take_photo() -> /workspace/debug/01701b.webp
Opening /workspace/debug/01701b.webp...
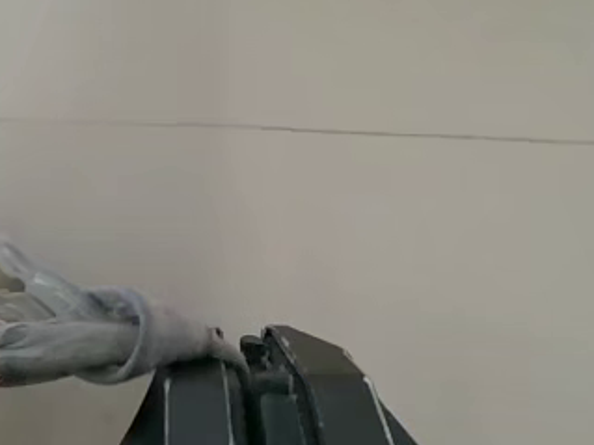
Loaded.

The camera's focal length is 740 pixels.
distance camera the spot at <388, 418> 7.2 cm
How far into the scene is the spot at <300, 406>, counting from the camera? 7.3 cm
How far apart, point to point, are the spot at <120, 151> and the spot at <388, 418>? 13.2 cm
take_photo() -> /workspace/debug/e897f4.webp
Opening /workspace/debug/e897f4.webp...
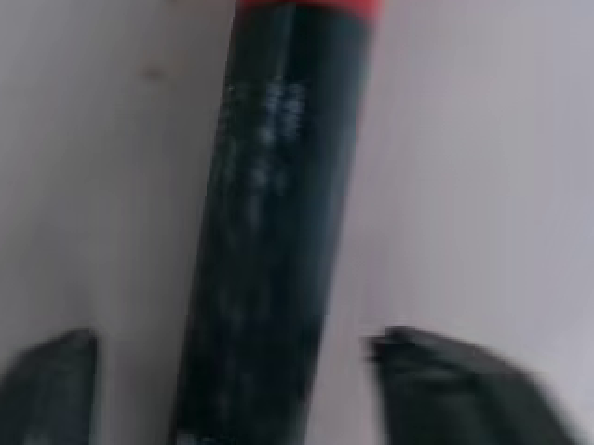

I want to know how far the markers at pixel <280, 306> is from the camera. 8.9 cm
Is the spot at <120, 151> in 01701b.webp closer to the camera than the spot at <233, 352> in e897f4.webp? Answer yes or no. No
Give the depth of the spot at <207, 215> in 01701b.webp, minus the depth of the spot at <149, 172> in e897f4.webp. 7.3 cm
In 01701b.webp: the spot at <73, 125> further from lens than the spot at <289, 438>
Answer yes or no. Yes
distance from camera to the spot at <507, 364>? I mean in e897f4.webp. 9.1 cm
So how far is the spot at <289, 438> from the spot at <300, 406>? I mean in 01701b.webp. 0.5 cm
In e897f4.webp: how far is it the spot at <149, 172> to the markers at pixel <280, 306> 2.8 cm
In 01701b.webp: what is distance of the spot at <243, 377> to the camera 7.8 cm
